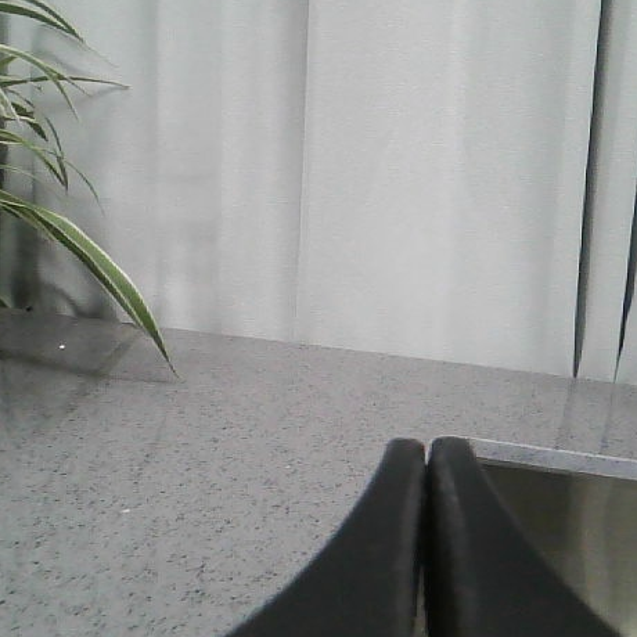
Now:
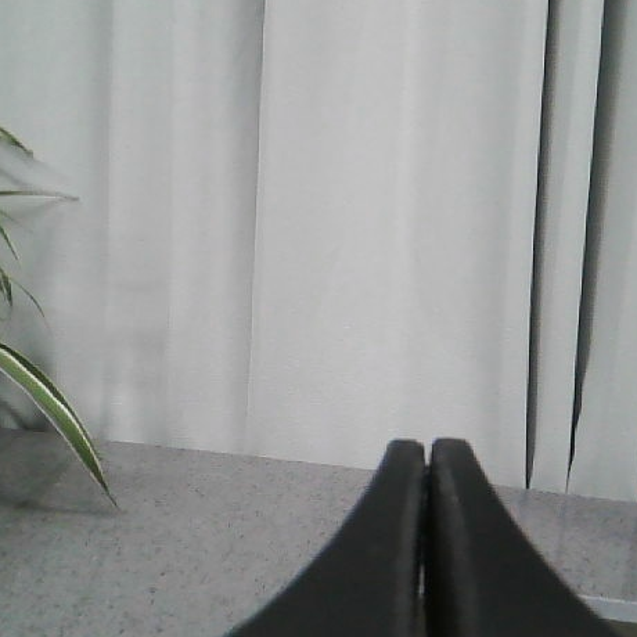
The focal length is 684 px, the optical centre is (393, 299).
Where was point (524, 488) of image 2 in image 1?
[571, 375]
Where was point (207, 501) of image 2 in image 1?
[261, 376]
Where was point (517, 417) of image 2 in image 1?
[567, 306]
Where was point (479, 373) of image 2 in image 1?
[530, 261]
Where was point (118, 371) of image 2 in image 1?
[171, 261]
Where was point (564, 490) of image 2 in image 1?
[612, 378]
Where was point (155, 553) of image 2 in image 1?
[216, 413]
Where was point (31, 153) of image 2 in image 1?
[82, 40]
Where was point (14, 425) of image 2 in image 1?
[71, 312]
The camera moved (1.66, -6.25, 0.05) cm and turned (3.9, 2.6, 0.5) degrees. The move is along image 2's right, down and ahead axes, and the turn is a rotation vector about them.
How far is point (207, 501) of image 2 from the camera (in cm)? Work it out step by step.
Same point in image 1: (261, 376)
Lens distortion: small
Without the rotation = (261, 376) rotated by (-3.9, -2.6, -0.5) degrees = (228, 426)
Disparity in y = 426 - 501 = -75 px
Pixels from centre = 426 - 299 = 127 px
Depth = (focal length * move down - pixels from centre * move ahead) / disparity = (684 * (-6.25) - 127 * 0.05) / (-75) = (-4275 - 6.35) / (-75) = -4281.35 / (-75) = 57.1 cm
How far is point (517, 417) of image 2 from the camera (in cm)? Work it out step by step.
Same point in image 1: (567, 306)
Lens distortion: small
Without the rotation = (567, 306) rotated by (-3.9, -2.6, -0.5) degrees = (535, 351)
Disparity in y = 351 - 417 = -66 px
Pixels from centre = 351 - 299 = 52 px
Depth = (focal length * move down - pixels from centre * move ahead) / disparity = (684 * (-6.25) - 52 * 0.05) / (-66) = (-4275 - 2.6) / (-66) = -4277.6 / (-66) = 64.8 cm
